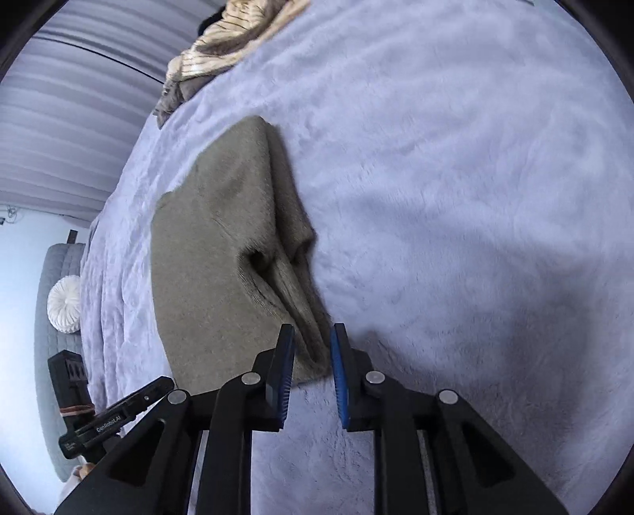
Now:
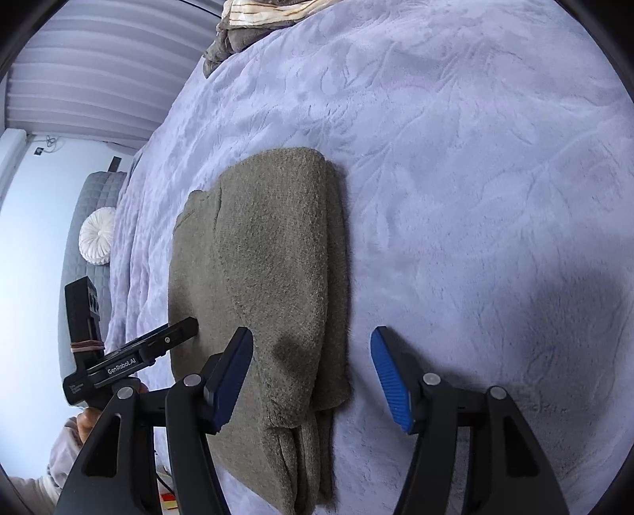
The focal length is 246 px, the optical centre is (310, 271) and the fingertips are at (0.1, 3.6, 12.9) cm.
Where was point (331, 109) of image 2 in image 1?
[267, 99]
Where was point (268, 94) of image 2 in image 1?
[223, 110]
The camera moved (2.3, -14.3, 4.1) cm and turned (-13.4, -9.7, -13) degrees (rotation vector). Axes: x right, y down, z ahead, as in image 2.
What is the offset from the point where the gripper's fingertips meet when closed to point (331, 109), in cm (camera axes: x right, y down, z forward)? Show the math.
In image 1: (267, 99)
Lens distortion: too large to triangulate
Depth ~ 14.0 cm
Right of the camera ~ 1.4 cm
Down from the camera ~ -11.0 cm
Offset = (right, down, depth) - fingertips = (1.4, -11.0, 14.0) - (0.1, 3.6, 12.9) = (1.3, -14.6, 1.1) cm
Between the fingers? no
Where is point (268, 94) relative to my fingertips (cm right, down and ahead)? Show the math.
In image 1: (223, 110)
Lens distortion: too large to triangulate
Depth ~ 19.8 cm
Right of the camera ~ -4.2 cm
Down from the camera ~ -17.9 cm
Offset = (right, down, depth) - fingertips = (-4.2, -17.9, 19.8) - (0.1, 3.6, 12.9) = (-4.3, -21.5, 6.9) cm
Between the fingers? no
